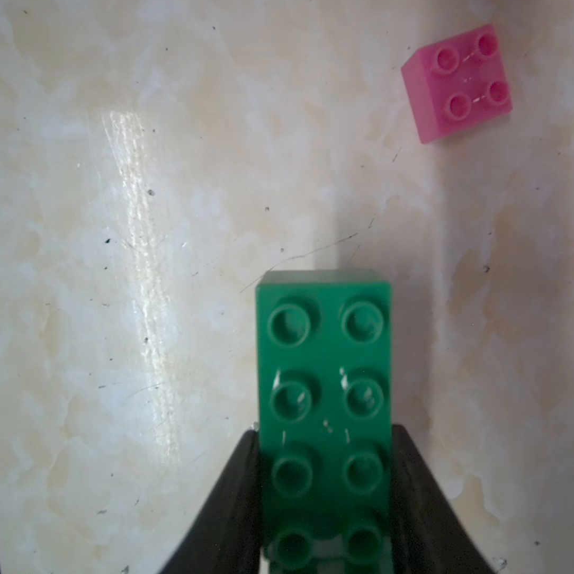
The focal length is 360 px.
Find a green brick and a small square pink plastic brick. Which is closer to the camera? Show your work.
Green brick: pixel (323, 310), depth: about 7.7 cm
Small square pink plastic brick: pixel (453, 74), depth: about 12.9 cm
Comparison: 7.7 < 12.9
Answer: green brick
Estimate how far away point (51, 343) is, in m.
0.145
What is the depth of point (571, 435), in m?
0.176
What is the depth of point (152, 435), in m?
0.153
